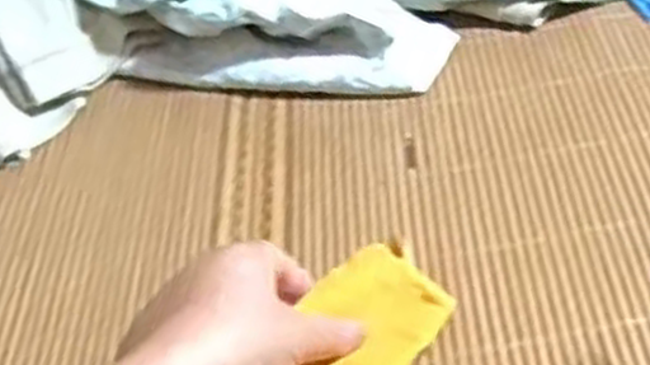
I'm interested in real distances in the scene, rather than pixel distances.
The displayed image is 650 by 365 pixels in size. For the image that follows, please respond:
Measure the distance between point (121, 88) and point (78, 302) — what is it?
20.4cm

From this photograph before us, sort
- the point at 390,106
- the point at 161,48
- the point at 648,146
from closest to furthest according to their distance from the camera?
the point at 648,146
the point at 390,106
the point at 161,48

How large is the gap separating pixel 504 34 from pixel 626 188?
6.99 inches

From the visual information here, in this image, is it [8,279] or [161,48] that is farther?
[161,48]

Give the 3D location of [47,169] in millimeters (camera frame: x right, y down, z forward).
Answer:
(-187, -10, 706)

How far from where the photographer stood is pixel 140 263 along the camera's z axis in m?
0.618

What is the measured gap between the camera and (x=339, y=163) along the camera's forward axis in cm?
64.0

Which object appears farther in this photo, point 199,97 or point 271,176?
point 199,97

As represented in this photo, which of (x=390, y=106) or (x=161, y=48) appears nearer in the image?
(x=390, y=106)

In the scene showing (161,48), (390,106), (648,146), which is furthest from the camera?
(161,48)

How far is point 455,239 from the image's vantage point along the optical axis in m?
0.578

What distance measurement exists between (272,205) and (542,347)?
0.200 meters

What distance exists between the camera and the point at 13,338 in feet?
1.964

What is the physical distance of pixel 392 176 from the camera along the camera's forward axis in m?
0.622

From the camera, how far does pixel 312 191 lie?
628 mm

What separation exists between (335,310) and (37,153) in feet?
0.997

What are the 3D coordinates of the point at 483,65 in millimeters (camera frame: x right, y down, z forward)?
(111, -82, 687)

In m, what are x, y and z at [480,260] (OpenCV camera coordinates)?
(0.089, 0.044, 0.564)

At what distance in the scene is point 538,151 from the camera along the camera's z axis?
0.620 metres

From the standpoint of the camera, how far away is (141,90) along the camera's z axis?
75.1 centimetres

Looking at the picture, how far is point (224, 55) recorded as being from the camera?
737 mm

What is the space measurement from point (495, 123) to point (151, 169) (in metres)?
0.231

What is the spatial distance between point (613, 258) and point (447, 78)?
19.6 cm
